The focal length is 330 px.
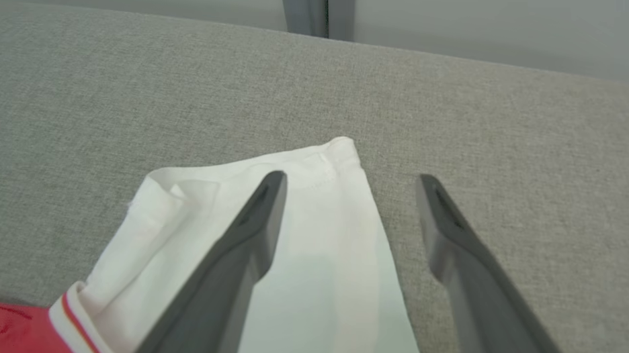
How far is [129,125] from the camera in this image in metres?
0.196

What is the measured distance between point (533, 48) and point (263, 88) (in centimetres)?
45.9

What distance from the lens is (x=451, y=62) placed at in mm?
218

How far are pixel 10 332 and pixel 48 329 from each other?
0.021m

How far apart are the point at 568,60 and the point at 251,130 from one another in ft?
1.705

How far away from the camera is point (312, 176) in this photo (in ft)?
0.565

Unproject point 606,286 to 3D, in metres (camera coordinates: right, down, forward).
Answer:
(0.139, 0.054, 0.141)

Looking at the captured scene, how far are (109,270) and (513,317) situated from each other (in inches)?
5.66

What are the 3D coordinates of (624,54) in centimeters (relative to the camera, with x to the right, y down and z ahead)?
(45.0, -17.8, 41.1)

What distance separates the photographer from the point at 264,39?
0.230 meters

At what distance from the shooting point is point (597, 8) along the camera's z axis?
1.207 feet

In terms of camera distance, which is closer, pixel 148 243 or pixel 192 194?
pixel 148 243

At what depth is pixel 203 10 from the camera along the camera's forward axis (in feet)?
1.805

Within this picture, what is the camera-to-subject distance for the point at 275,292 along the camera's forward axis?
15.0cm

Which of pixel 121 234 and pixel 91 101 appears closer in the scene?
pixel 121 234

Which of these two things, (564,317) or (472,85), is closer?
(564,317)

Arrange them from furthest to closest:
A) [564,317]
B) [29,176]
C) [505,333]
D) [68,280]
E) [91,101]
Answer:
[91,101]
[29,176]
[68,280]
[564,317]
[505,333]

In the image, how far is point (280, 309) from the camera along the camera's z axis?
147mm

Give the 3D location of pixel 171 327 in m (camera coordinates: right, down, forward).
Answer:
(-0.026, 0.027, 0.064)

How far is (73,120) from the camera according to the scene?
0.659ft

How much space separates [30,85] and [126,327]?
17.3 cm

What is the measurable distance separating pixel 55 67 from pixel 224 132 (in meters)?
0.129

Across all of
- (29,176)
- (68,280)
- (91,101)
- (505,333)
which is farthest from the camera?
(91,101)
